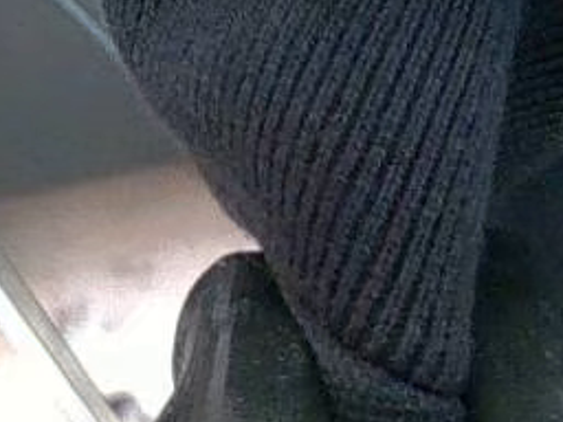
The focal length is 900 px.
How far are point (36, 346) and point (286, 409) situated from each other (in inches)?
17.10

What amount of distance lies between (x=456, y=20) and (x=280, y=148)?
0.02 metres

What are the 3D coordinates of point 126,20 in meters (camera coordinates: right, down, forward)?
(-0.013, -0.016, 0.075)

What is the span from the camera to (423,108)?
66 mm

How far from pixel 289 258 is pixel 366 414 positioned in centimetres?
1.3

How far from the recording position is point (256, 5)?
70mm

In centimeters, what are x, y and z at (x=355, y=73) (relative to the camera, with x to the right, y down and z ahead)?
(0.6, -1.0, 6.7)

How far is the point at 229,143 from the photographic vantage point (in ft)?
0.23

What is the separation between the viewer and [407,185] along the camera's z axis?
6.5cm

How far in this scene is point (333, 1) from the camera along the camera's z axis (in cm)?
6.8

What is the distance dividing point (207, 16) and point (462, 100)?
0.02m

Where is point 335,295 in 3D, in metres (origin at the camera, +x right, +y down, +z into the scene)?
(0.004, 0.006, 0.066)

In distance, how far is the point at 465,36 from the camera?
69 millimetres

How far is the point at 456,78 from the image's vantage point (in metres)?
0.07

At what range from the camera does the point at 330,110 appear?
67mm

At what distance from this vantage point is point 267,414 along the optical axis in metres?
0.06
